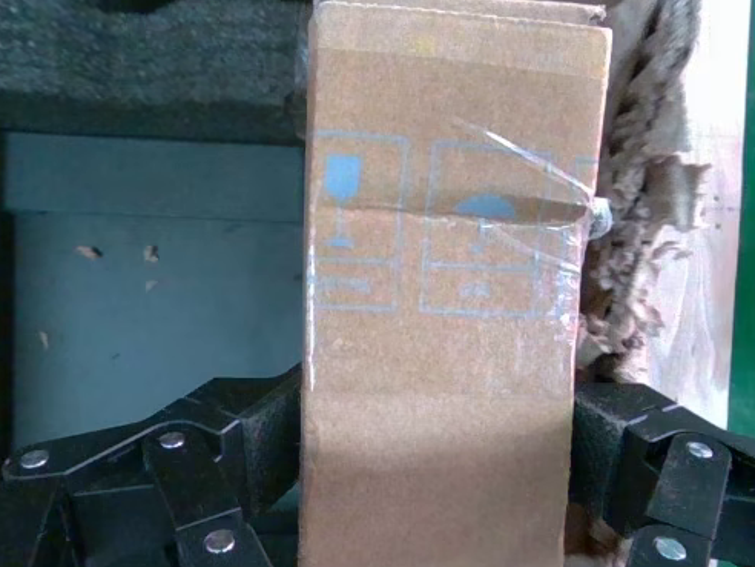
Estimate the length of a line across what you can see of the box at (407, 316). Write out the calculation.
Physical size ~ 5.1 cm
Edge pixels: (305, 314), (577, 320)
Size in pixels = sqrt((577 - 305)**2 + (320 - 314)**2) = 272 px
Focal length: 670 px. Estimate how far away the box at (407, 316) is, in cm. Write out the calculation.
Distance = focal length * physical size / size in pixels = 670 * 5.1 / 272 = 12.6 cm
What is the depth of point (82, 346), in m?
0.392
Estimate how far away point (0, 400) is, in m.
0.408
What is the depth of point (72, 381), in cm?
39.4
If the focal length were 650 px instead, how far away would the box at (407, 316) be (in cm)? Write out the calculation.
Distance = focal length * physical size / size in pixels = 650 * 5.1 / 272 = 12.2 cm
